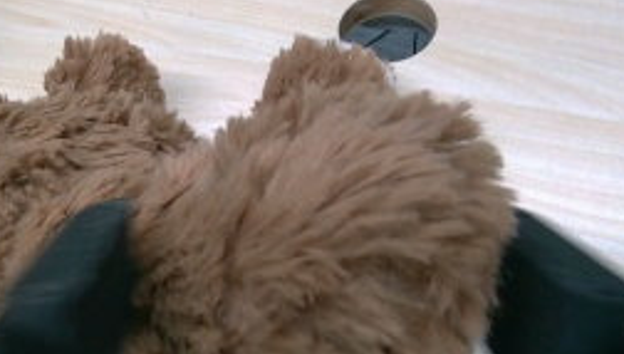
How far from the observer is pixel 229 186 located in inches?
3.49

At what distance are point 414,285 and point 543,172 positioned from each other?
0.574 ft

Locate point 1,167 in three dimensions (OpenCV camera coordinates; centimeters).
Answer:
(-7.8, -0.3, 12.8)

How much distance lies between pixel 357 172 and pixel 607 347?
0.131ft

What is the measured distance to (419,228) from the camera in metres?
0.082

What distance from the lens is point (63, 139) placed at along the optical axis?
5.40 inches

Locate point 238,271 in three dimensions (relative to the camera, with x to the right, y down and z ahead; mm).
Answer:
(-12, 15, 84)

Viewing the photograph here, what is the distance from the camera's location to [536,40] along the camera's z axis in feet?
0.892

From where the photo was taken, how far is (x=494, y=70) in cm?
26.6

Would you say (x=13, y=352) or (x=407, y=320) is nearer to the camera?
(x=13, y=352)

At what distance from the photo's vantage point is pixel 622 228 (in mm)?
222

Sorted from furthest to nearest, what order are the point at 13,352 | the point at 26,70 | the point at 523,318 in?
the point at 26,70 > the point at 523,318 > the point at 13,352

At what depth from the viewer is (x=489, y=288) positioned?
86 mm

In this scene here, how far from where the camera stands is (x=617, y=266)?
0.215 meters

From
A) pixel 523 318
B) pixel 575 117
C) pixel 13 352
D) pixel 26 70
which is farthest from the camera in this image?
pixel 26 70

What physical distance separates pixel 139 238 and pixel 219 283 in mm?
17

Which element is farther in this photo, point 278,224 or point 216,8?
point 216,8

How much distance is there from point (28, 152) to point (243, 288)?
0.082 meters

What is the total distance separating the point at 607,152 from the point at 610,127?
0.013 m

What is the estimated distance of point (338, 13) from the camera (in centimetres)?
29.8

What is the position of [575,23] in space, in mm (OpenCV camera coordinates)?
(124, -73, 274)

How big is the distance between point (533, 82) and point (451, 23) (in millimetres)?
52

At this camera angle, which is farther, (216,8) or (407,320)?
(216,8)
